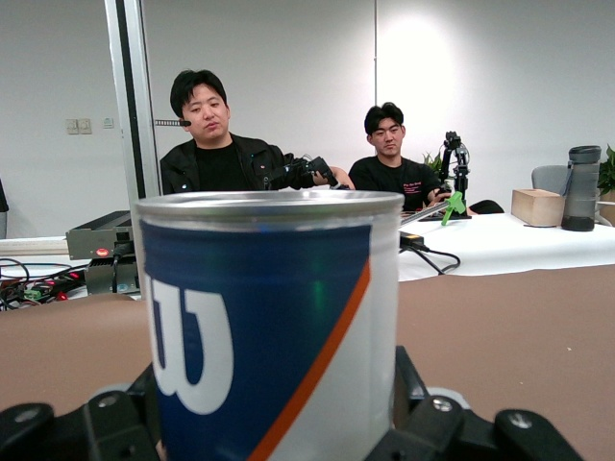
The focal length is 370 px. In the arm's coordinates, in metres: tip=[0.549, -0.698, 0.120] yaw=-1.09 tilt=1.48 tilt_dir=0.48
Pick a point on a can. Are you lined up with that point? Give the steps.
Can: at (270, 287)
Going straight down, the gripper lands at: (287, 375)
Offset right in the image ≈ 0.002 m
Offset up in the image ≈ -0.065 m, after correcting for the viewing angle (in raw pixels, the point is above the landing spot)
Image right, in the arm's axes = (cos(yaw), sin(yaw)) = (cos(-1.09), sin(-1.09)) = (0.462, -0.887)
Image up, in the arm's axes = (-sin(yaw), cos(yaw)) = (0.887, 0.462)
Move = offset right × image right + offset up × image up = 0.002 × (0.462, -0.887) + (-0.065) × (0.887, 0.462) = (-0.057, -0.032) m
Goal = tip + move = (0.549, -0.698) + (-0.057, -0.032) = (0.492, -0.730) m
Length of the move = √((-0.057)² + (-0.032)²) = 0.065 m
Lined up (within 0.02 m)? 0.065 ≥ 0.02, so no
